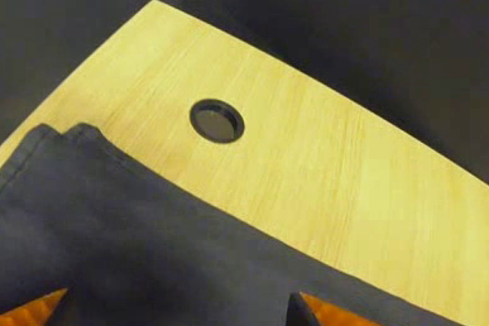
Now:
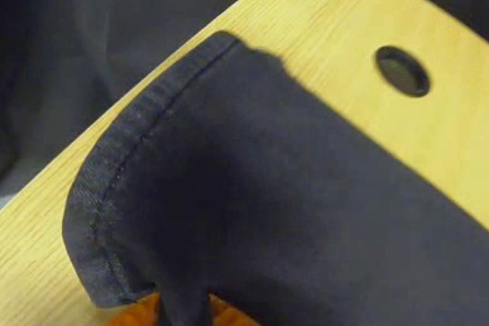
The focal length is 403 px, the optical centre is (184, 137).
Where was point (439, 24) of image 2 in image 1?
[260, 68]
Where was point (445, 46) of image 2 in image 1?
[264, 88]
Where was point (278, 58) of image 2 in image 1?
[99, 129]
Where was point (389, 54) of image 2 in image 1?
[207, 106]
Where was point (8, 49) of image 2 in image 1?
out of view
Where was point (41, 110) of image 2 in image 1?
out of view
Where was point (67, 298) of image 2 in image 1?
out of view
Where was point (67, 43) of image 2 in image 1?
out of view
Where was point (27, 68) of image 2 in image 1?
out of view
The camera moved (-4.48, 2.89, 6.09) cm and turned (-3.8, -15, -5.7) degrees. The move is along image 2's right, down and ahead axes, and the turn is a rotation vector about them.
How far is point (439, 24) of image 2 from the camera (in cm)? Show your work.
Match in image 1: (260, 68)
Lens distortion: too large to triangulate
Estimated depth ≈ 33.5 cm
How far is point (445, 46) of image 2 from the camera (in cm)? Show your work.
Match in image 1: (264, 88)
Lens distortion: too large to triangulate
Estimated depth ≈ 32.0 cm
